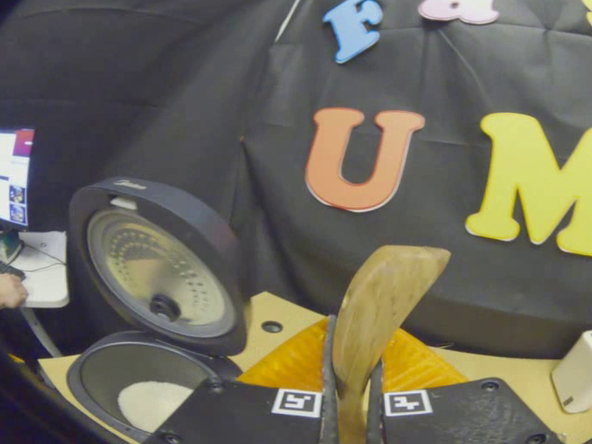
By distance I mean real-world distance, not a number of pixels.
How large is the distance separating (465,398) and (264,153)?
90.0cm

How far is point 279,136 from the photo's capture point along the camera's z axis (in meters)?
0.863

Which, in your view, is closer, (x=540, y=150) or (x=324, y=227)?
(x=540, y=150)

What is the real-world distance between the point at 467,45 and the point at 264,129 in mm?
676

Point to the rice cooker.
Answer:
(145, 361)

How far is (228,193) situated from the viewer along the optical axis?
0.990m

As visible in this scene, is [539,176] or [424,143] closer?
[539,176]

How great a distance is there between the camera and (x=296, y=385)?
3.21 inches

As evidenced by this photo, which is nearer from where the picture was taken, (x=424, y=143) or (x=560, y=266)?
(x=560, y=266)

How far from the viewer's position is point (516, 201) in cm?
45.0

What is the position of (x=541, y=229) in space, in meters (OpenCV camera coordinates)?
(0.485, 0.022, 0.410)

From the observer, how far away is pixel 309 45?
0.830m

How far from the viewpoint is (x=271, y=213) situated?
0.890 meters

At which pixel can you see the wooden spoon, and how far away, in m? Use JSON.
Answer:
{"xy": [382, 309], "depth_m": 0.087}

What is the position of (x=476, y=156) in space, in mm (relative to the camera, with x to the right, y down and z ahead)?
(385, -163, 506)

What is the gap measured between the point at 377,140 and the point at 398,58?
0.293 meters

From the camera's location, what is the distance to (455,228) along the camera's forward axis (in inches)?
21.39

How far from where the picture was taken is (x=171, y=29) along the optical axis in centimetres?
84.0

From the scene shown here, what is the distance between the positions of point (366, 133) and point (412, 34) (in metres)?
0.378
